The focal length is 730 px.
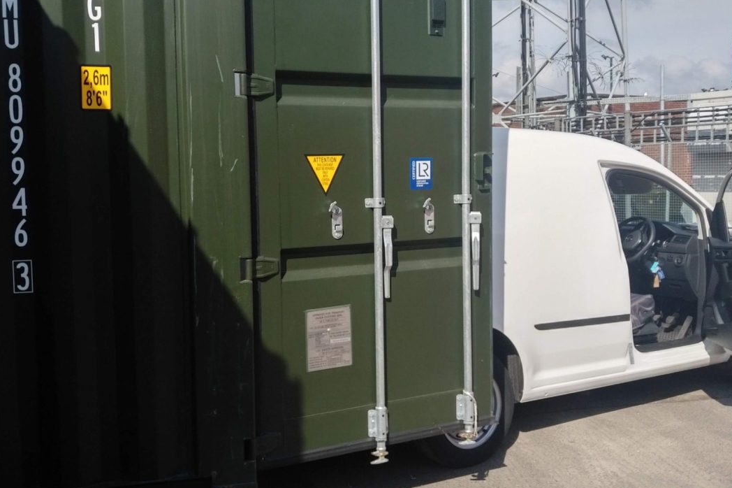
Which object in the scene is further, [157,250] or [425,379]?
[425,379]

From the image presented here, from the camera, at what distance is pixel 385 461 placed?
3878 mm

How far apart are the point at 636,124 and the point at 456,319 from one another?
16.0 meters

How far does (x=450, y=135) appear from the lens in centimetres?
391

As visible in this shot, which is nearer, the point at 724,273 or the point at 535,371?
the point at 535,371

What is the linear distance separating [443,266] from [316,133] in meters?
1.01

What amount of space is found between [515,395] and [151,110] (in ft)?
9.72

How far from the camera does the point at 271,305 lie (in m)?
3.48

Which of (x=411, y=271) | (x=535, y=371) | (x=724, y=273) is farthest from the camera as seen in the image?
(x=724, y=273)

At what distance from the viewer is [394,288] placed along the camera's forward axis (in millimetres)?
3785

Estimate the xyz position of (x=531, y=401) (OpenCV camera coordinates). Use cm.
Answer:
(125, 119, 558)

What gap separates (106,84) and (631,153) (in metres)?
3.78

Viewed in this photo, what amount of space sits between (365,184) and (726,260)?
349 centimetres

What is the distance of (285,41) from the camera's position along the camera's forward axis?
134 inches

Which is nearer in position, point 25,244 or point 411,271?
point 25,244

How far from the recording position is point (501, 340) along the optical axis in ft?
15.3

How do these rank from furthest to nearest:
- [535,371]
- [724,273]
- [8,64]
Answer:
1. [724,273]
2. [535,371]
3. [8,64]

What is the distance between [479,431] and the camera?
4.29 metres

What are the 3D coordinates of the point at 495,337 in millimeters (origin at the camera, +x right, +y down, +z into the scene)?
(816, 587, 4633)

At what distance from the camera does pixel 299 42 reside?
3444mm

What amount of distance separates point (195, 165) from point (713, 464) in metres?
3.75

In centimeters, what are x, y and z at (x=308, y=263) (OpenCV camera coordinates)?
(-28, 10, 358)

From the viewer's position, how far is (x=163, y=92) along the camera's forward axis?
3167 millimetres
